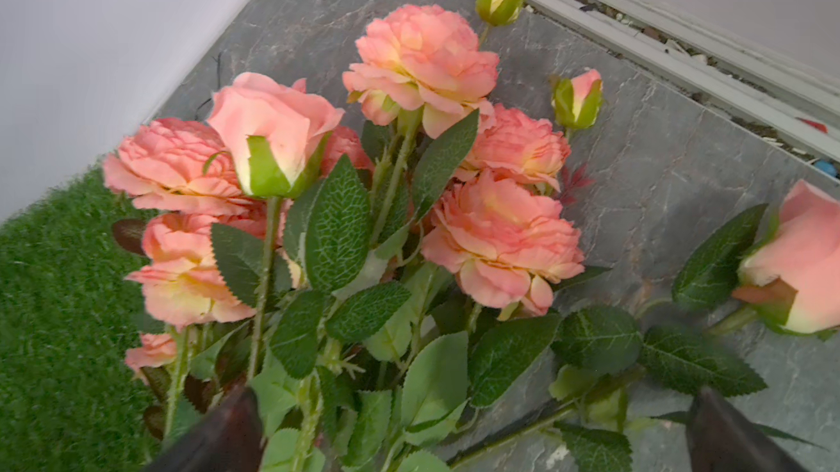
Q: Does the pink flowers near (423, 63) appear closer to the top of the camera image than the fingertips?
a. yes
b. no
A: a.
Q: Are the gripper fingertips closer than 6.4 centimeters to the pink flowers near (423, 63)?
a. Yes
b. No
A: b.
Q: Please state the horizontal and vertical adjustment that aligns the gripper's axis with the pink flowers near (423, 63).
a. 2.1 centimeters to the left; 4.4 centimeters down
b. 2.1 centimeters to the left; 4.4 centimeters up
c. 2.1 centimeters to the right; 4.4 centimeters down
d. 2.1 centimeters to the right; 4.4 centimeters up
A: b.
